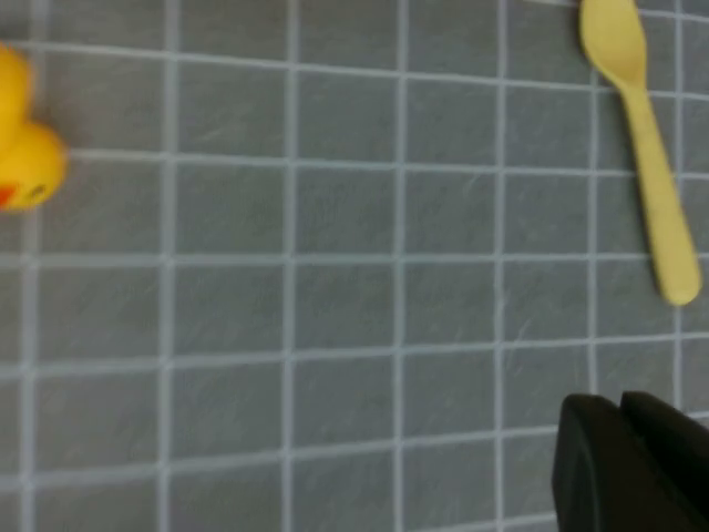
[request] Depth estimate for the yellow duck @ (21, 144), please. Report lengths in m. Just the number.
[reply] 0.230
[request] Need the farther of the spot at (562, 274) and the spot at (61, 170) from the camera.
[reply] spot at (562, 274)
[request] 0.2 metres: is the spoon @ (647, 155) farther than that from the camera? (yes/no)
[reply] Yes
[request] how far away is the spot at (438, 71) from the camera in this shot
Report lengths in m. Just the number.
[reply] 0.304
[request] distance from the spot at (223, 84) to the spoon @ (647, 155), in m? Just the number.
[reply] 0.208
[request] Along the viewing direction, how far away is the spot at (428, 69), in m? Just the number.
[reply] 0.303
[request] So how far away from us is the spot at (513, 365) in this picture, in m? Just the number.
[reply] 0.313
